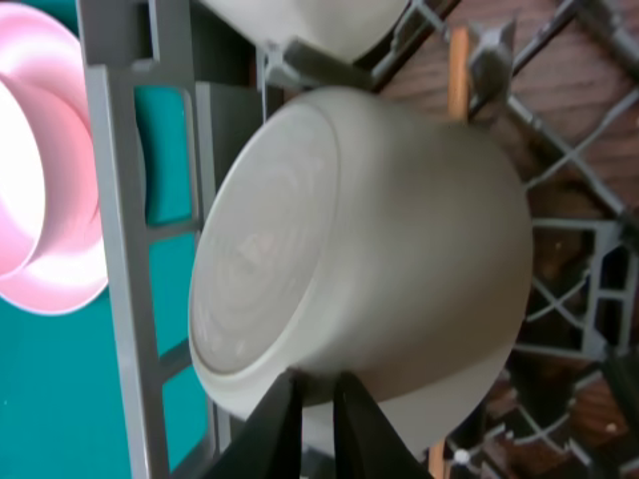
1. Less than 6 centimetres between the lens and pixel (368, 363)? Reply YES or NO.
NO
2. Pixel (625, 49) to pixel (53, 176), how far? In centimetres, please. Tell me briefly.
They're about 25.2 centimetres apart.
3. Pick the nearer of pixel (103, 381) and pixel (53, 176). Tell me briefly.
It looks like pixel (53, 176) is nearer.
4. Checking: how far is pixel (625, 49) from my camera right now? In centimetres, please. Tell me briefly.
The depth is 14.9 centimetres.
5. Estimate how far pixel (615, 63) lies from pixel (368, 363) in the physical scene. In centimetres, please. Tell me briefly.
I'd say 14.4 centimetres.
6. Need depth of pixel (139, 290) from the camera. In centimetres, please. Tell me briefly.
14.1 centimetres.
